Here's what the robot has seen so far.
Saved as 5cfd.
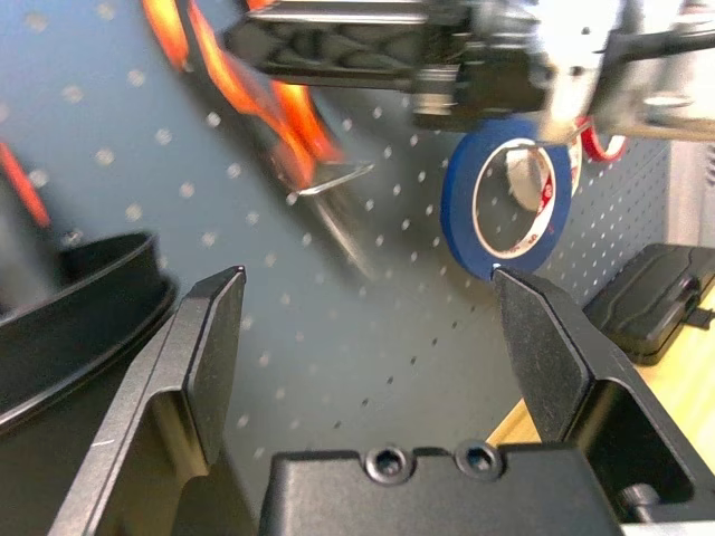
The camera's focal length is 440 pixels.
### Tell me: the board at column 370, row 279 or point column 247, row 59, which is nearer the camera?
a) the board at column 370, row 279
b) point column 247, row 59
b) point column 247, row 59

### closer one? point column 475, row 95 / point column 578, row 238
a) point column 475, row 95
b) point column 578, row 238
a) point column 475, row 95

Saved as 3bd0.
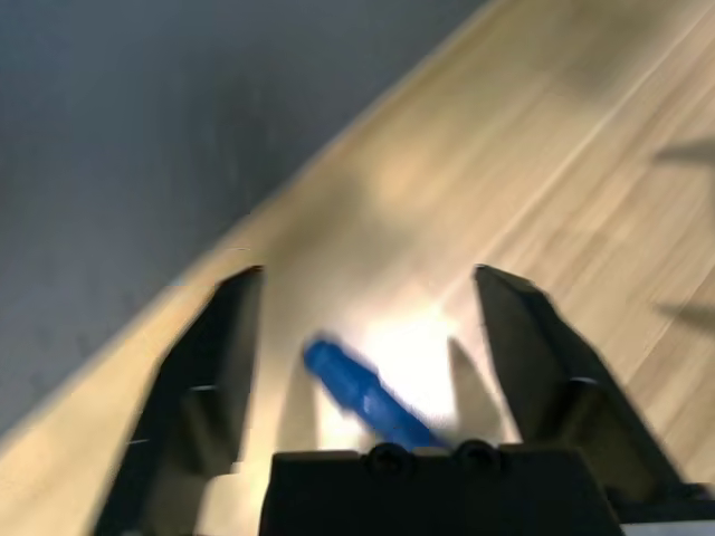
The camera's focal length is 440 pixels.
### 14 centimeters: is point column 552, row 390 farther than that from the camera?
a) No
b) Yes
a) No

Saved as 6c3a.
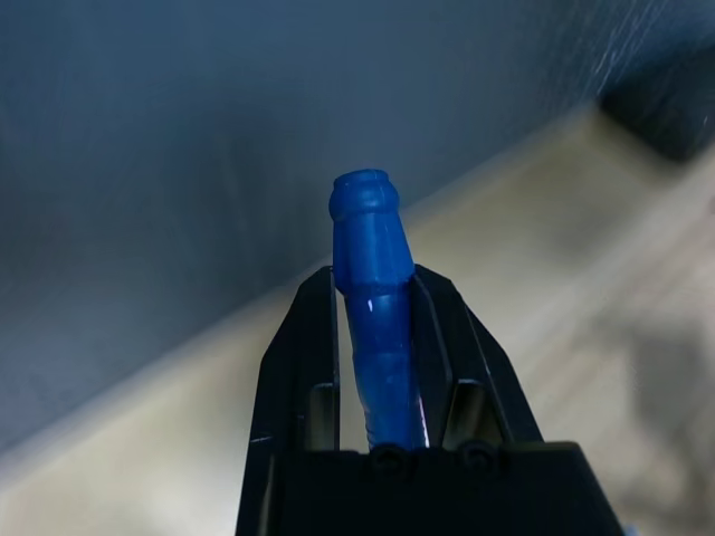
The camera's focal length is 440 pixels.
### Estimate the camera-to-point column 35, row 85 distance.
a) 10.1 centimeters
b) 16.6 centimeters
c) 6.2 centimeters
a) 10.1 centimeters

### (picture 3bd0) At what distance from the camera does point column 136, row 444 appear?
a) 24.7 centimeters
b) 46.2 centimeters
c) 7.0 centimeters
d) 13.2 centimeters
c) 7.0 centimeters

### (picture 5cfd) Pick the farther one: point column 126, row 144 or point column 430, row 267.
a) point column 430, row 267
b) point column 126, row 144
a) point column 430, row 267

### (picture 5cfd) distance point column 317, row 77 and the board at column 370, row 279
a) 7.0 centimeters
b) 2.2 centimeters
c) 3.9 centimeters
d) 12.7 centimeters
d) 12.7 centimeters

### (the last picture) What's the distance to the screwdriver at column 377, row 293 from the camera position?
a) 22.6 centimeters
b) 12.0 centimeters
b) 12.0 centimeters

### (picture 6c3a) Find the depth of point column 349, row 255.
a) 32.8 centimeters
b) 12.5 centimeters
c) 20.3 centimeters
b) 12.5 centimeters

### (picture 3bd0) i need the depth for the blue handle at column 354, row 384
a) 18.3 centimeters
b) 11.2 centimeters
a) 18.3 centimeters

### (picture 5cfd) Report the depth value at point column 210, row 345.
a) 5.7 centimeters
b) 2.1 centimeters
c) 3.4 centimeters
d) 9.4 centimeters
d) 9.4 centimeters

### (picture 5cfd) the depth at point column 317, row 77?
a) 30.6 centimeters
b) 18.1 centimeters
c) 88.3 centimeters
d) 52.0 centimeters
b) 18.1 centimeters

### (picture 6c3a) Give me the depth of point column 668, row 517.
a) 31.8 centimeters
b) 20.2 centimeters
b) 20.2 centimeters

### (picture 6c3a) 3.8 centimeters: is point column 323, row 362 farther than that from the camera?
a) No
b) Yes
b) Yes

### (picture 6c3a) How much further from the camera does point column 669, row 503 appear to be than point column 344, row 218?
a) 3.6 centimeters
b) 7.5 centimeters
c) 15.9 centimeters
b) 7.5 centimeters

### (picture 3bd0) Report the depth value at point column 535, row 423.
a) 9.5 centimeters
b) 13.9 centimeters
a) 9.5 centimeters

